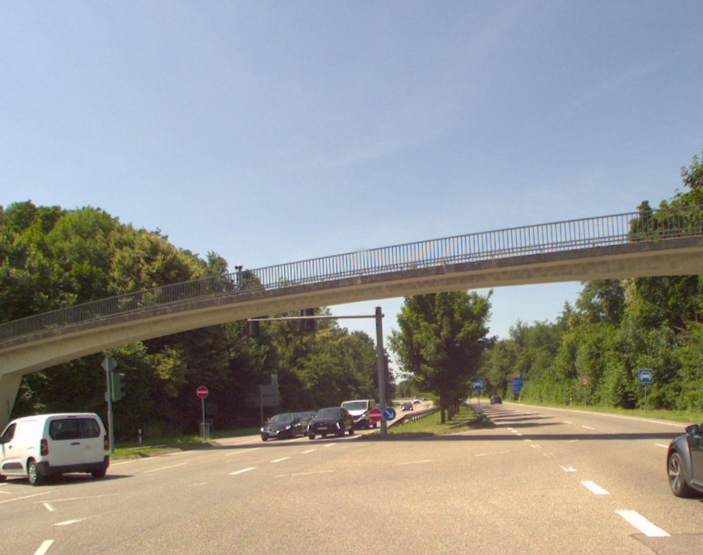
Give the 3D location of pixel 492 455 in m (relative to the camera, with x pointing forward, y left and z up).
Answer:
(15.89, -3.87, -4.76)

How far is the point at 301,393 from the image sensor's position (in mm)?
72885

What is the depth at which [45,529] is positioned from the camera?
26.9ft

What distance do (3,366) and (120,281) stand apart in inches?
519

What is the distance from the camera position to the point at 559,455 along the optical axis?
15144 mm

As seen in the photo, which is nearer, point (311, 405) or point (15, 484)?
point (15, 484)

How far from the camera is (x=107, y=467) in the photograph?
1560cm

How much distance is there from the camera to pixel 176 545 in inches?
261

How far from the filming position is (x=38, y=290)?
139 ft

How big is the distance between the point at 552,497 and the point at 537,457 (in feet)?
21.3

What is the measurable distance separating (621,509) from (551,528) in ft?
5.12

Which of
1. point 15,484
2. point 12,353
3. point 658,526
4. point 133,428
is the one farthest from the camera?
point 133,428

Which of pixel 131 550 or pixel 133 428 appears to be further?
pixel 133 428

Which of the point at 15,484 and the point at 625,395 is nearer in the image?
the point at 15,484

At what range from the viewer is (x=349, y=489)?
1051cm

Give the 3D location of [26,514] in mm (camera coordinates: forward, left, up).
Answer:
(10168, 5442, -3938)

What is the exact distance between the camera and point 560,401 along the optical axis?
6664 centimetres

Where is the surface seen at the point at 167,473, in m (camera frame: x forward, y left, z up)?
(16.54, 5.03, -5.31)

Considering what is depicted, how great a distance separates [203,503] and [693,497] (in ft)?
24.7

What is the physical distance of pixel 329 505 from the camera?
891 cm

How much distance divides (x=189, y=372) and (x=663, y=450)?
3784 centimetres

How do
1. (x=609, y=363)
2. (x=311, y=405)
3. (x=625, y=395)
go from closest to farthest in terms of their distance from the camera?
(x=625, y=395) → (x=609, y=363) → (x=311, y=405)

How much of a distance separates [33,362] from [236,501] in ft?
90.4
